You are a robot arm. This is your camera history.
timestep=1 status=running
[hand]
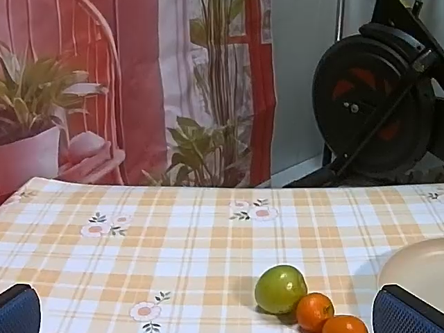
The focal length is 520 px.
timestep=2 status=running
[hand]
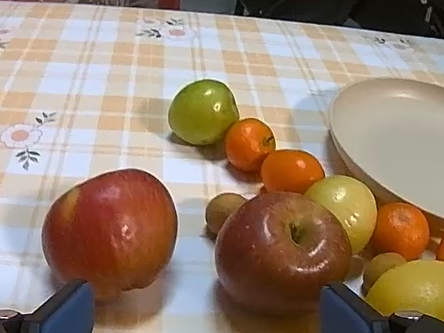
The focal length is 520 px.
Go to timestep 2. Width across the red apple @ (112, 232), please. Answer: roughly 0.066 m
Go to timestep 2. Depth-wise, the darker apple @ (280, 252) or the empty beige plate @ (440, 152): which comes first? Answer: The darker apple is nearer the lens.
